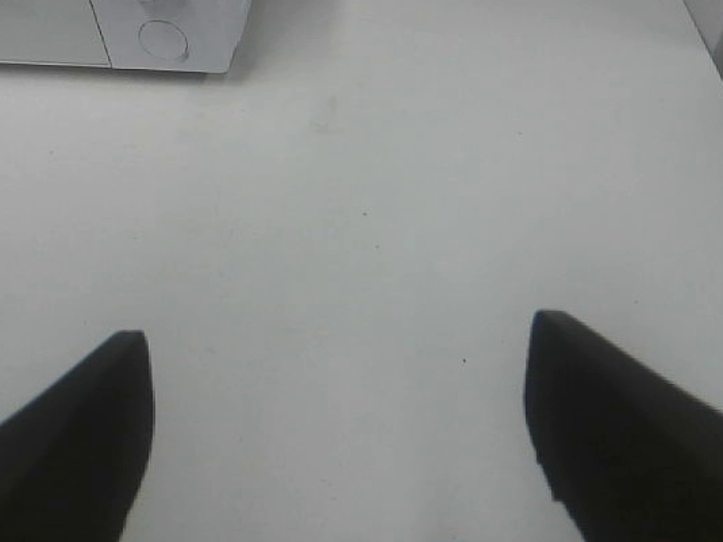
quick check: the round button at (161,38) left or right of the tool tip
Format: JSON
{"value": "left"}
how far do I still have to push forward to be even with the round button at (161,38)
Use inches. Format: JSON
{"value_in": 15.9}
